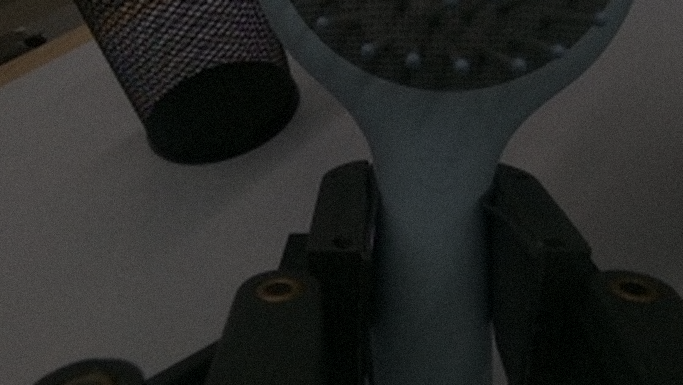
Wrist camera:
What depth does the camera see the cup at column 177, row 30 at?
In this image, the depth of the cup at column 177, row 30 is roughly 8.6 inches.
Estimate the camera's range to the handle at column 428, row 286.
Measured from the camera, the handle at column 428, row 286 is 3.4 inches away.
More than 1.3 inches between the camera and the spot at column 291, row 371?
Yes.
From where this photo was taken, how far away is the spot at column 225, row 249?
The camera's distance to the spot at column 225, row 249 comes out to 8.5 inches.
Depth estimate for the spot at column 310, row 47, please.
The estimated depth of the spot at column 310, row 47 from the camera is 3.3 inches.
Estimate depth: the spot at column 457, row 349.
Measured from the camera, the spot at column 457, row 349 is 3.4 inches away.
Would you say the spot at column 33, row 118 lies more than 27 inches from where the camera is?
No.
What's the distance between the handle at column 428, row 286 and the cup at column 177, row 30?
From the handle at column 428, row 286 to the cup at column 177, row 30 it is 6.8 inches.
